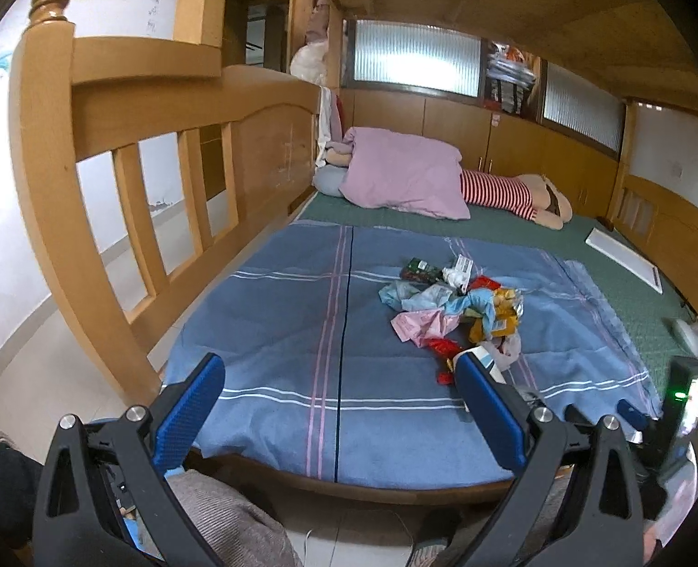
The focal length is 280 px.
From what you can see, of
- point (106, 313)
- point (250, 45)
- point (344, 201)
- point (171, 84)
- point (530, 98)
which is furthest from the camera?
point (250, 45)

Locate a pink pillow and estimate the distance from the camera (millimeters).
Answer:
[403,177], 978 millimeters

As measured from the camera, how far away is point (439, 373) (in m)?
0.407

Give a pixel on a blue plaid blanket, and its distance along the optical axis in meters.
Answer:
[277, 330], 0.463 meters

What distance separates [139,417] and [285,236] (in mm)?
727

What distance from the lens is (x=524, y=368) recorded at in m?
0.409

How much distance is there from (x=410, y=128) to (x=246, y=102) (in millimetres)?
1091

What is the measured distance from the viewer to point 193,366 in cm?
37.6

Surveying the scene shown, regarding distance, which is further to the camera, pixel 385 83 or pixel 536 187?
pixel 385 83

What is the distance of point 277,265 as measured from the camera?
63.2 cm

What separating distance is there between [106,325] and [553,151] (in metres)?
1.961

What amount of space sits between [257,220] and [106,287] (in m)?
0.473

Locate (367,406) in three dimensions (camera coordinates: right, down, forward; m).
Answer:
(0.026, 0.167, 0.356)

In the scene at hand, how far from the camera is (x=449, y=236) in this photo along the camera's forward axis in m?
0.832

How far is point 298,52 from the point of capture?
1.134 meters

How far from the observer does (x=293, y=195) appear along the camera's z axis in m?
0.917

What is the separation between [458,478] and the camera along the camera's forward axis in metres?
0.271

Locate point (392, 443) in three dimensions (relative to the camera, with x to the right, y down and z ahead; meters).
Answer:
(0.056, 0.203, 0.315)

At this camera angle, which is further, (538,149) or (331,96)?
(538,149)
